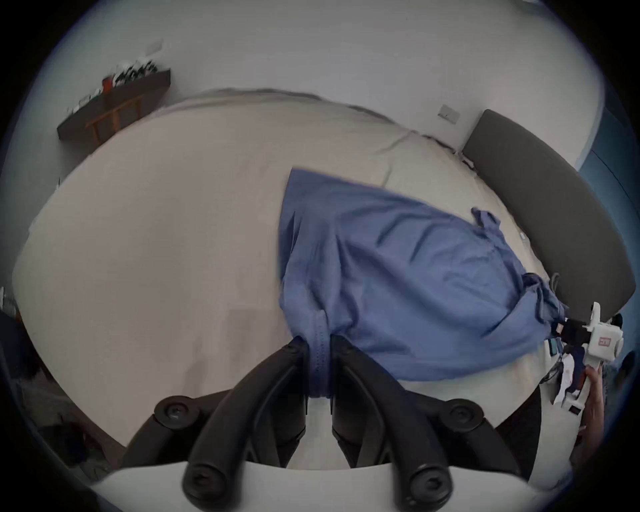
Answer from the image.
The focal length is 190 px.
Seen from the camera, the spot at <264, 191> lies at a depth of 0.265 metres.
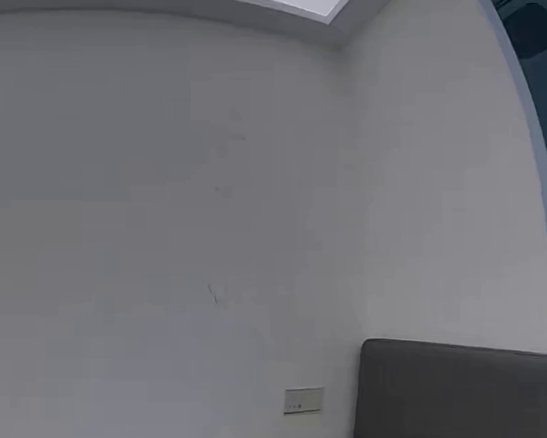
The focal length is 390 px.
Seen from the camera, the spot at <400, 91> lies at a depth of 1.574 metres.
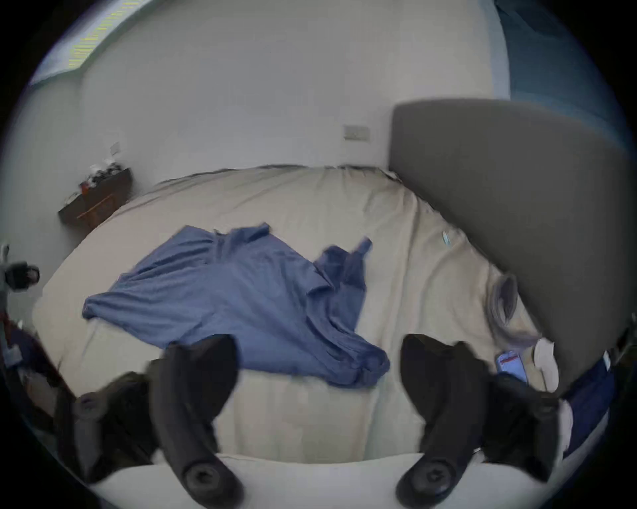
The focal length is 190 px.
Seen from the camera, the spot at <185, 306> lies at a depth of 0.312 metres.
